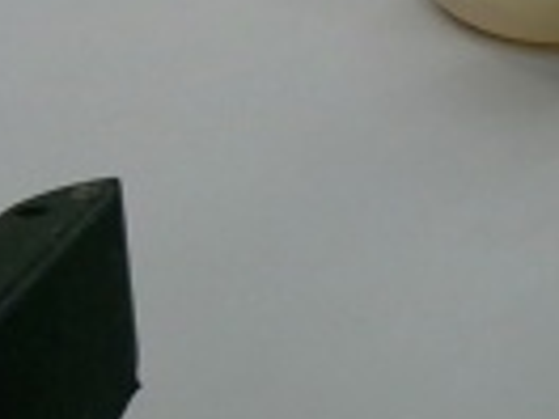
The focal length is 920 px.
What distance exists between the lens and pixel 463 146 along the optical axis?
1.011 feet

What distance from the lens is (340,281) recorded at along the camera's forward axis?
10.18 inches

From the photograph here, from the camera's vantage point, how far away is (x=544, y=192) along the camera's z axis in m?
0.287

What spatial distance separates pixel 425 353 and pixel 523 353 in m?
0.025

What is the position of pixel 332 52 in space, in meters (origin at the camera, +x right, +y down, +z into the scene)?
(0.022, -0.061, 0.357)

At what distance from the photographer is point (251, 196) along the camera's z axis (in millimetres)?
289

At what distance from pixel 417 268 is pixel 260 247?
0.150 feet

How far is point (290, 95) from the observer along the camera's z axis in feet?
1.094

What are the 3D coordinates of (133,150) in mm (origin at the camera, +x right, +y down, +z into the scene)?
(-46, -20, 309)

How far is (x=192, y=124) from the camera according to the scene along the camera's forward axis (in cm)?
32.0

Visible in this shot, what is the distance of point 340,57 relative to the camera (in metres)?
0.355

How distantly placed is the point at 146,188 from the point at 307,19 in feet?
0.409

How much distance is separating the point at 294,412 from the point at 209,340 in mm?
32

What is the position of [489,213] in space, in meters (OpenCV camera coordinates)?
(0.065, 0.001, 0.280)

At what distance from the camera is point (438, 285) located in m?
0.255

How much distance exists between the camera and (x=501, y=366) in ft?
0.760
